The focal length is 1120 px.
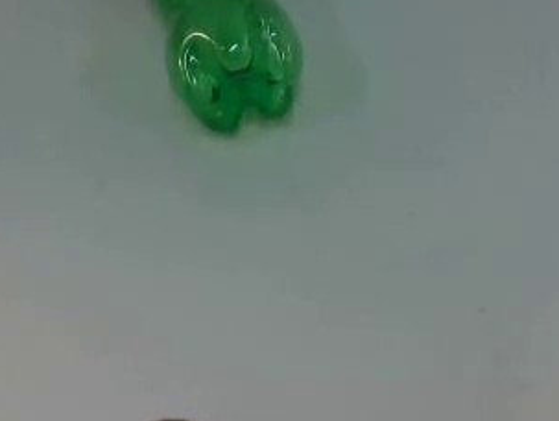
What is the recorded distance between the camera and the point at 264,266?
18.48 inches

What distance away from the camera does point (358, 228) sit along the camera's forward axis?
481mm

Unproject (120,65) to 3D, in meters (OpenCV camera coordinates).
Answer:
(-0.078, -0.071, 0.550)

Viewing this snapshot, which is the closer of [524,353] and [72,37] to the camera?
[524,353]

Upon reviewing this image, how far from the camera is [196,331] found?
0.450 meters

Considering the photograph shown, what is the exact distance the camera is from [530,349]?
441 millimetres

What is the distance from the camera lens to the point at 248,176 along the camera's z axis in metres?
0.502

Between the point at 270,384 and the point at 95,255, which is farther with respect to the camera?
the point at 95,255

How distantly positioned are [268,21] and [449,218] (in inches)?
4.66

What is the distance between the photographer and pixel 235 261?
472 mm

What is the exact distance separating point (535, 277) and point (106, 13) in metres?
0.258

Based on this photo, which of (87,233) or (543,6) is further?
(543,6)

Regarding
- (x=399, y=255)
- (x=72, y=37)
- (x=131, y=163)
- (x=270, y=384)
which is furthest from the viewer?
(x=72, y=37)

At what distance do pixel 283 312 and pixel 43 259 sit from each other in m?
0.106

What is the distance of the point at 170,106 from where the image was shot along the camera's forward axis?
531 mm

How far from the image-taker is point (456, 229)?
0.479m

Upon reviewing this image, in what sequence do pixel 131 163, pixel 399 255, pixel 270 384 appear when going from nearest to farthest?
pixel 270 384
pixel 399 255
pixel 131 163

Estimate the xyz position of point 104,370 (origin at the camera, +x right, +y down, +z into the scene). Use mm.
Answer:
(-69, 63, 440)

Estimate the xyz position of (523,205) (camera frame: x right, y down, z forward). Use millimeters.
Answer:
(104, -2, 486)

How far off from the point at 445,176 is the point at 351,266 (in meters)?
0.065

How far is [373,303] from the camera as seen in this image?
457mm

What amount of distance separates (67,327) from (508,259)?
18.3 cm

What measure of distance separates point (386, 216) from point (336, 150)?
44 millimetres
